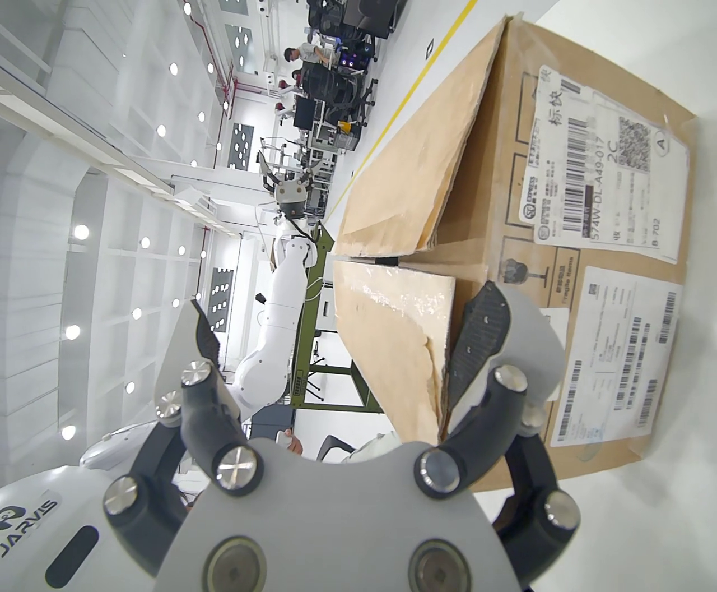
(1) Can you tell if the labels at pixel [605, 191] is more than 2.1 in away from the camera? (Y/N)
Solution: Y.
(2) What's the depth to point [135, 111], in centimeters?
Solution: 420.2 cm.
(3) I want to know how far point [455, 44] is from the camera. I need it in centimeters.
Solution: 156.4 cm.
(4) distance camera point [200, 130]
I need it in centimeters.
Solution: 593.3 cm.
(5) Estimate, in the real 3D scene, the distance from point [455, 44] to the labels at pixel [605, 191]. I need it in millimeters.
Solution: 2124 mm.
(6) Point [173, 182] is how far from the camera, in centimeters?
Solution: 533.4 cm.
